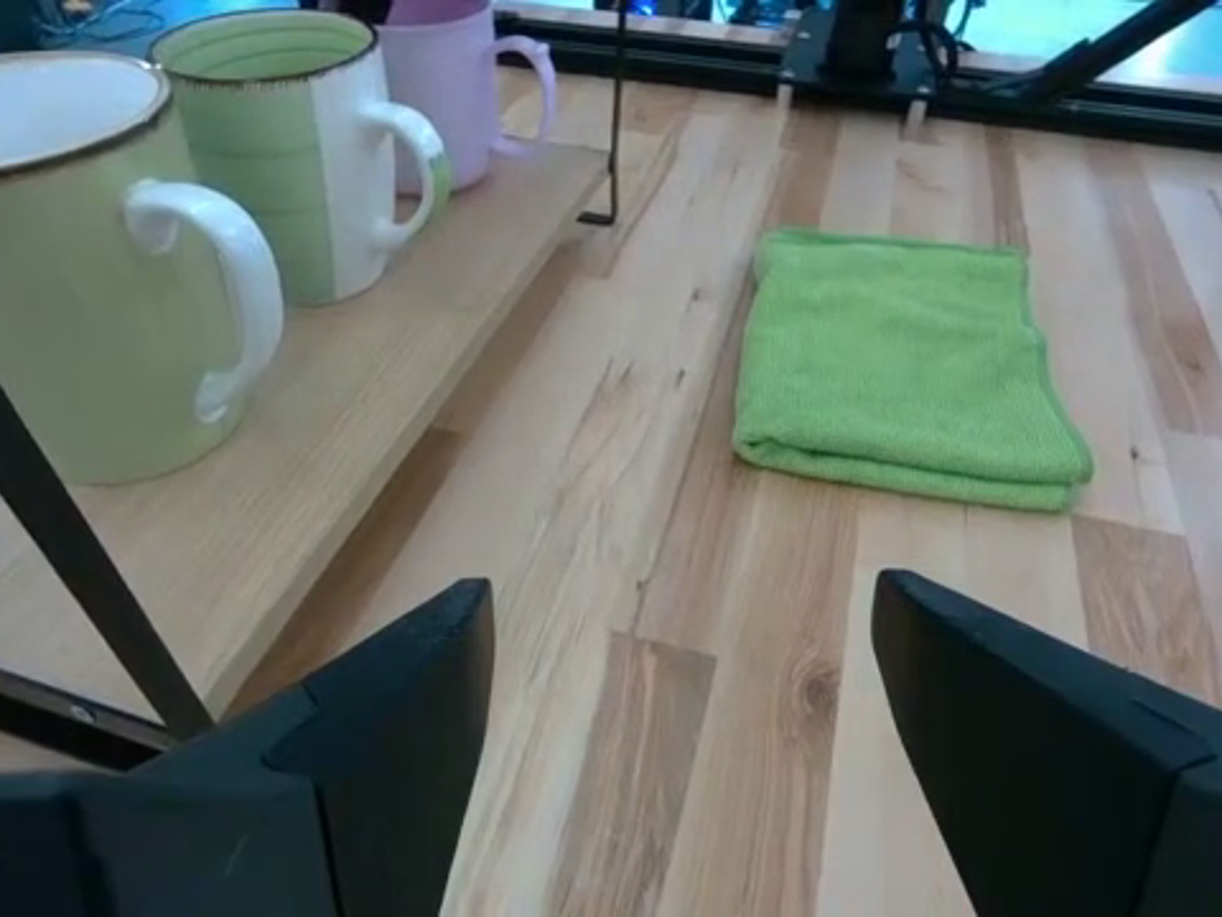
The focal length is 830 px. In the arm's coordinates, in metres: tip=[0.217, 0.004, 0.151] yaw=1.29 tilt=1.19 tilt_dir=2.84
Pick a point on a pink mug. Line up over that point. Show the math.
Pink mug: pixel (439, 54)
Where the gripper would land: below the image
Gap right in the image ≈ -0.089 m
Gap up in the image ≈ 0.357 m
Image right, in the arm's axes = (cos(yaw), sin(yaw)) = (cos(1.29), sin(1.29)) = (0.277, 0.961)
Image up, in the arm's axes = (-sin(yaw), cos(yaw)) = (-0.961, 0.277)
Move = gap right · image right + gap up · image up = -0.089 · (0.277, 0.961) + 0.357 · (-0.961, 0.277) = (-0.368, 0.013) m
Target = tip + move = (0.217, 0.004) + (-0.368, 0.013) = (-0.151, 0.017) m
Distance to move = √((-0.368)² + 0.013²) = 0.368 m
Lined up before moving (within 0.02 m)? 0.368 ≥ 0.02, so no
